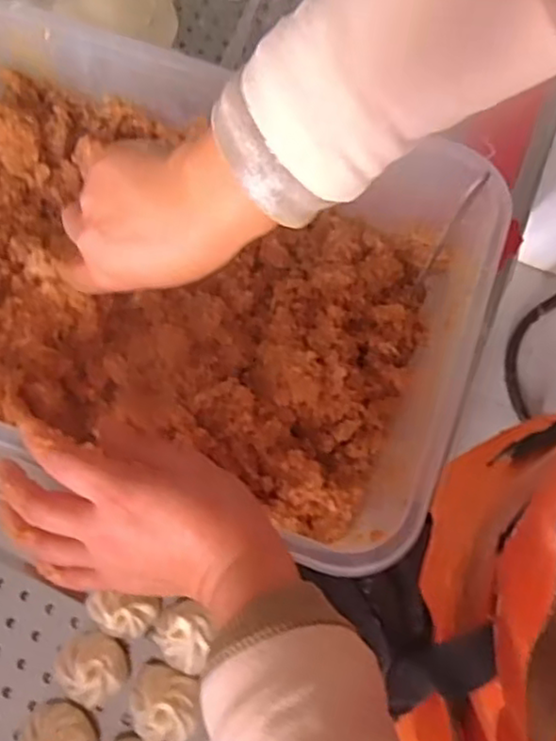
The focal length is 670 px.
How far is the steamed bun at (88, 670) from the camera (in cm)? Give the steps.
Endpoints: (92, 630), (93, 710)
True span ≈ 4.5 cm
Span in the image = sqrt((93 - 92)^2 + (710 - 630)^2) = 80 px
Distance = focal length * true span / span in the image = 670 * 4.5 / 80 = 37.7 cm
